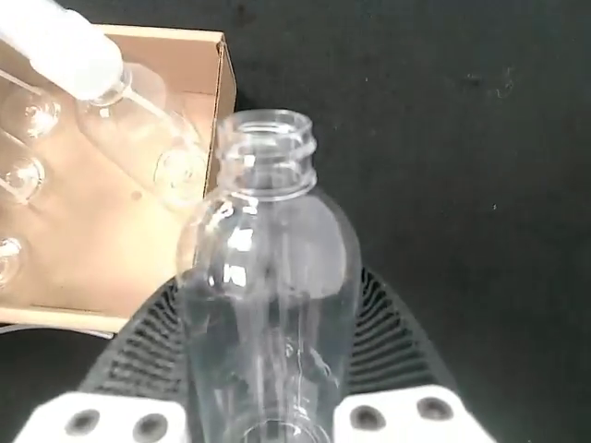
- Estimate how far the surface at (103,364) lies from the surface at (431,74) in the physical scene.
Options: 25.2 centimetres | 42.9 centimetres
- 25.2 centimetres
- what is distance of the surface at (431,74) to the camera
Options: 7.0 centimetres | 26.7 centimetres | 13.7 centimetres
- 26.7 centimetres
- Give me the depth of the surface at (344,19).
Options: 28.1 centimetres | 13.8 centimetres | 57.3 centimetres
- 28.1 centimetres
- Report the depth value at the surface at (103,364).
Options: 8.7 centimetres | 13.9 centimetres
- 8.7 centimetres
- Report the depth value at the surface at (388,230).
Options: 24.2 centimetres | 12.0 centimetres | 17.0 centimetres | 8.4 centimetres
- 24.2 centimetres
